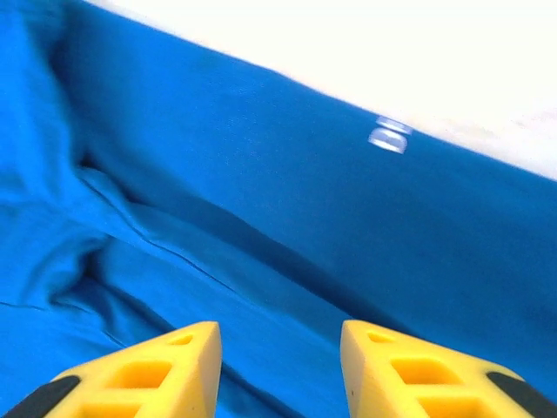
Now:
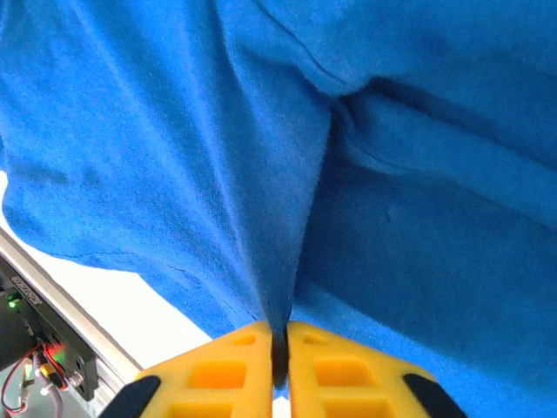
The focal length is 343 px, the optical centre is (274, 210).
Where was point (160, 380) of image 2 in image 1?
on the gripper
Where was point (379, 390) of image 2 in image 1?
on the gripper
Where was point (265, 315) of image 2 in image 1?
moved
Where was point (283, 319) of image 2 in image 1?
on the gripper
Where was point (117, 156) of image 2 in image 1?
out of view
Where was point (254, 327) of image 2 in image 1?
on the gripper
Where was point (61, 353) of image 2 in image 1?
out of view
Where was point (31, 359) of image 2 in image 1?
out of view
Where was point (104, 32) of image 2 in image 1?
out of view
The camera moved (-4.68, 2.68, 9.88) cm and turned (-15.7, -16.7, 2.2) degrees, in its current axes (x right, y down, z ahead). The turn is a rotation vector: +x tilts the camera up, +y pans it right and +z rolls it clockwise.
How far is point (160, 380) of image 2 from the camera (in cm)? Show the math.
Same point in image 1: it moves with the camera, so can't triangulate
Estimated depth ~ 6.2 cm
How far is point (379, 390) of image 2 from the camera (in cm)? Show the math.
Same point in image 1: it moves with the camera, so can't triangulate
Estimated depth ~ 5.8 cm
